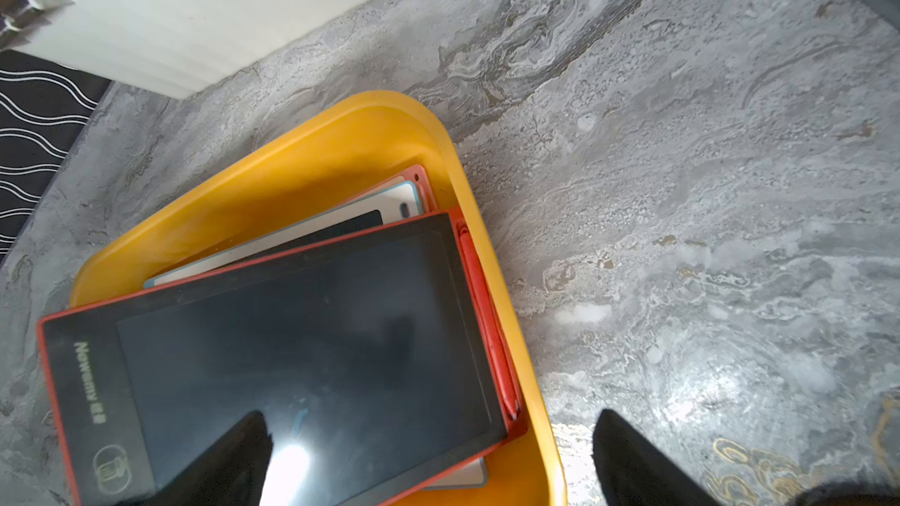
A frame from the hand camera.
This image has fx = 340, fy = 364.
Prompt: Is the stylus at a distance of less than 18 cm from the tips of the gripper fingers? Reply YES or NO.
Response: YES

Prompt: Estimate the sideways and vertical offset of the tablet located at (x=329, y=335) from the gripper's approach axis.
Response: Aligning the claw with the tablet located at (x=329, y=335) in the gripper's own frame takes 6.0 cm left and 3.9 cm down.

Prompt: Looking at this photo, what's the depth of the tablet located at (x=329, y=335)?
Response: The tablet located at (x=329, y=335) lies at roughly 18.7 cm from the camera.

